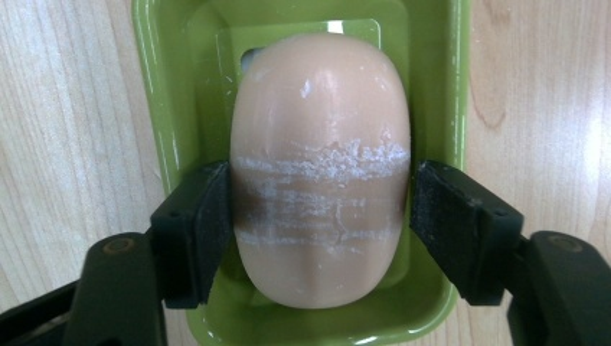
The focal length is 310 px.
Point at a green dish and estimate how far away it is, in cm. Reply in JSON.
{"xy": [196, 33], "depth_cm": 9.5}
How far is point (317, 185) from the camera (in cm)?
7.7
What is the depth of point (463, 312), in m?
0.148
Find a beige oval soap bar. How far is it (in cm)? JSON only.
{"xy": [322, 126], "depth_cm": 7.4}
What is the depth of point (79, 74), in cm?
11.3
